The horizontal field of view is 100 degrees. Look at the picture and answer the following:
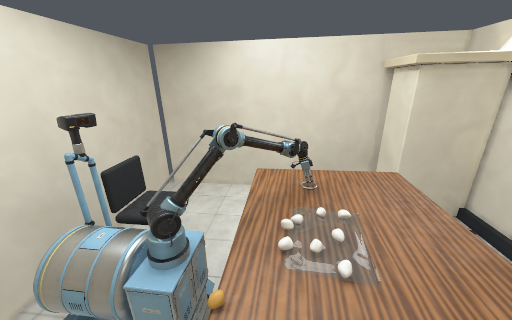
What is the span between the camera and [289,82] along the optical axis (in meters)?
2.666

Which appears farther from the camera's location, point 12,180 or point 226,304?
point 12,180

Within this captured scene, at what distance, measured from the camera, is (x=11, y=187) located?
1.395m

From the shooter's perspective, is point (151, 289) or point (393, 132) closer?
point (151, 289)

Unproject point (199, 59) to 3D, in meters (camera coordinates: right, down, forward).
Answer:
(-0.707, -1.258, 2.709)

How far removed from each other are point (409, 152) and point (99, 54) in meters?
3.158

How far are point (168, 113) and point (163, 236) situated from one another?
2382mm

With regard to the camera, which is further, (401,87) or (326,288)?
(401,87)

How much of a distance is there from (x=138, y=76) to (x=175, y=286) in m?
2.482

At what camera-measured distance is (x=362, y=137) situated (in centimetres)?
277.7

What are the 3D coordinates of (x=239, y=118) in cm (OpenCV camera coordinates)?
(-22.1, -55.5, 289.6)

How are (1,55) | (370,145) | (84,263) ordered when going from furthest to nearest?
1. (370,145)
2. (1,55)
3. (84,263)

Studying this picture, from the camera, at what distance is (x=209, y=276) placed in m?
1.696

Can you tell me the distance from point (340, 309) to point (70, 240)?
1276mm

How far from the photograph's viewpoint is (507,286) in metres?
0.750

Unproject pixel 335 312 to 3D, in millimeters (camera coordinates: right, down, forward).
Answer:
(249, 477, 677)

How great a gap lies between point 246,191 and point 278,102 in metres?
1.270

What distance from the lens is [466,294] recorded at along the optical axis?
2.379ft

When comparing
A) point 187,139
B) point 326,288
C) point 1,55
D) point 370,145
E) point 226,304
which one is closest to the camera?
point 226,304

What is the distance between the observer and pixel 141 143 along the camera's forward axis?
8.723ft

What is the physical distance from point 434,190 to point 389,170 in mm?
459

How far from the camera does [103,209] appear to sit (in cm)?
135.1

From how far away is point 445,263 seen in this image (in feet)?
2.784
